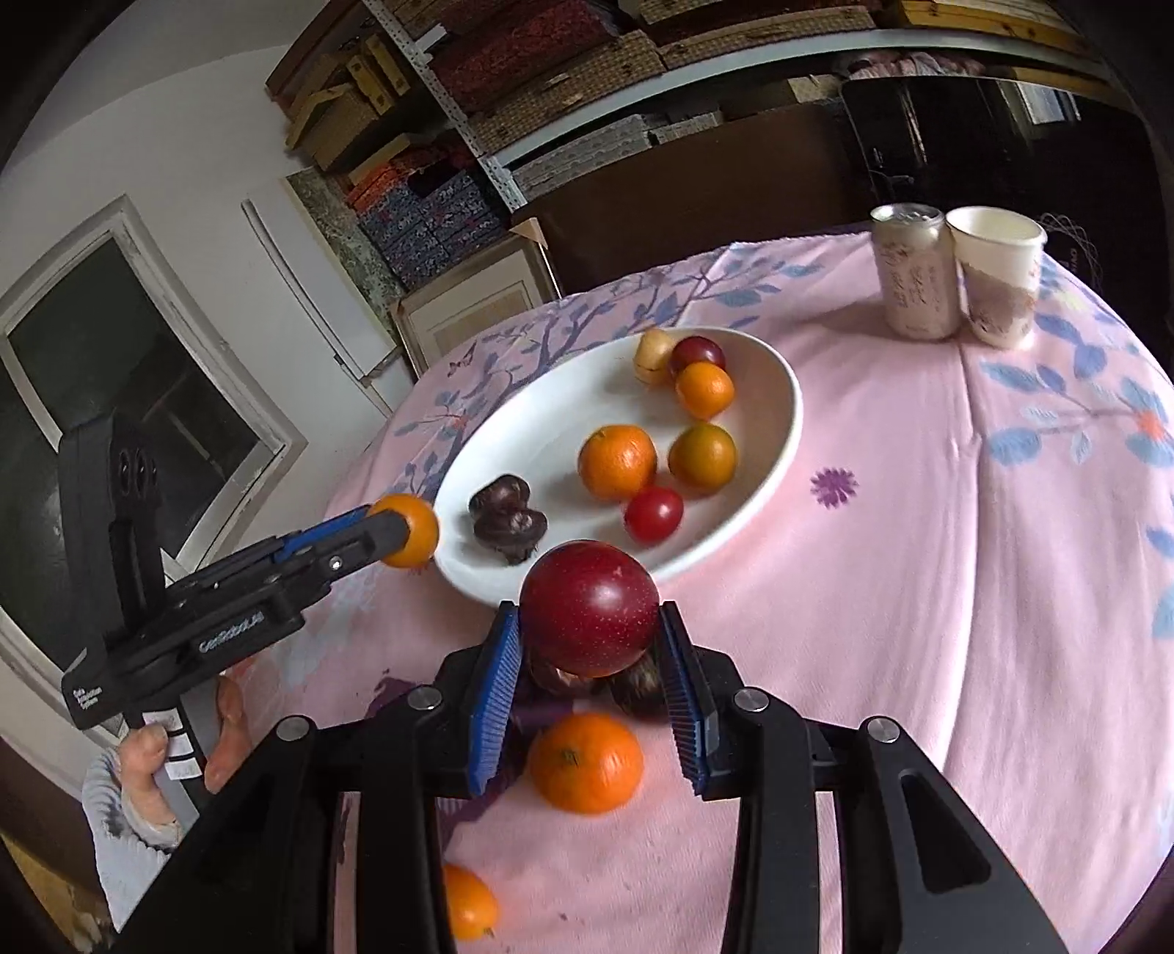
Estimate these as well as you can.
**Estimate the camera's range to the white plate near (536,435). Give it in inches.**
I'd say 14.5 inches.

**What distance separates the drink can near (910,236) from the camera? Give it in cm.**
Maybe 19.5 centimetres.

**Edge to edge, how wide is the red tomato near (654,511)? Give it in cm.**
I'd say 3.1 centimetres.

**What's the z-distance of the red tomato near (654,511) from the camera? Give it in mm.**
Maybe 220 millimetres.

